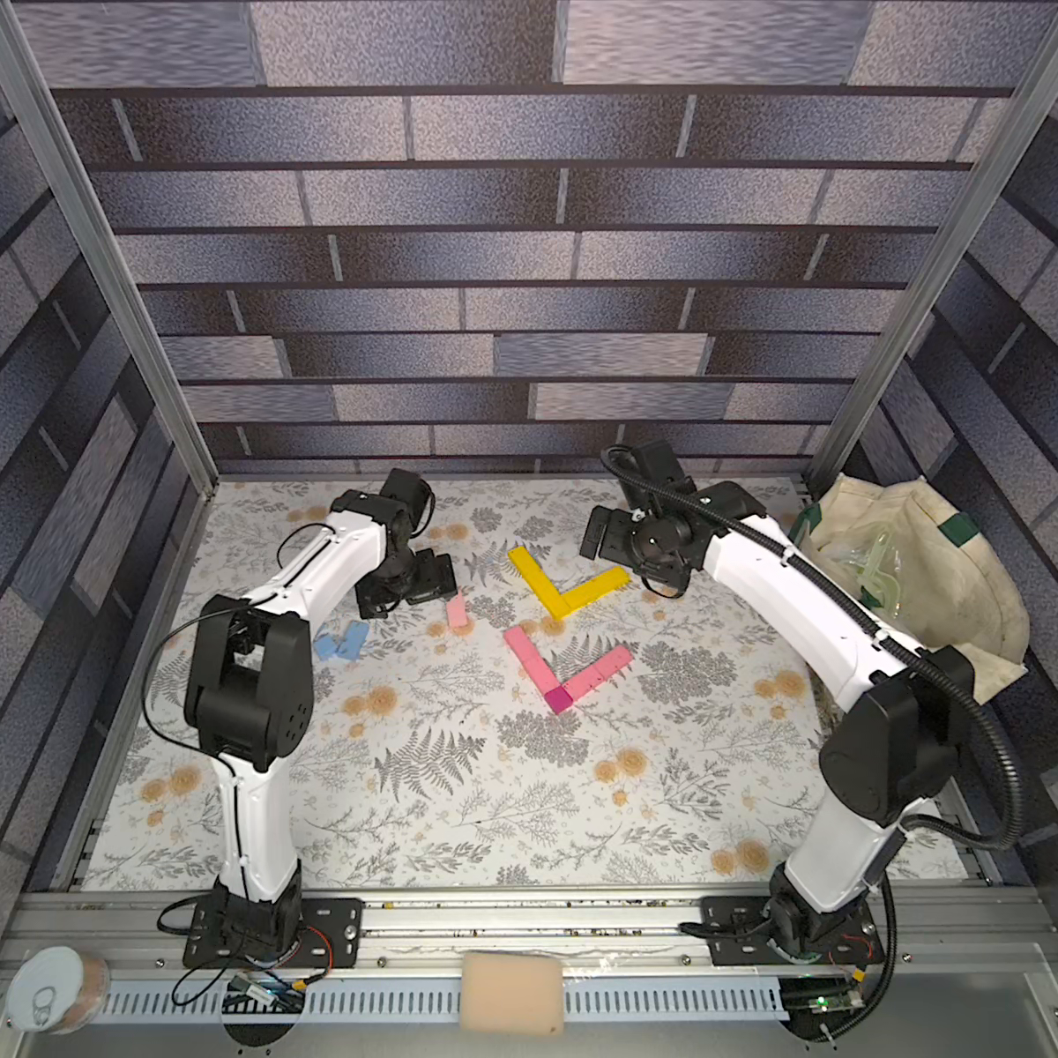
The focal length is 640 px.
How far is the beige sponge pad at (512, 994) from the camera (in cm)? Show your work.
Edges: (458, 994), (566, 994)
Real size ≈ 12.1 cm
Size in the image = 566 − 458 = 108 px
Distance = focal length × real size / size in the image = 640 × 12.1 / 108 = 71.7 cm
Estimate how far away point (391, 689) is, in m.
0.959
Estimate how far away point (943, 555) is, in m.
0.901
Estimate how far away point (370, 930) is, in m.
0.770
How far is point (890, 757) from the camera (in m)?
0.456
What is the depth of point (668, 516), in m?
0.614
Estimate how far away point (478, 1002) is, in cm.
71.1
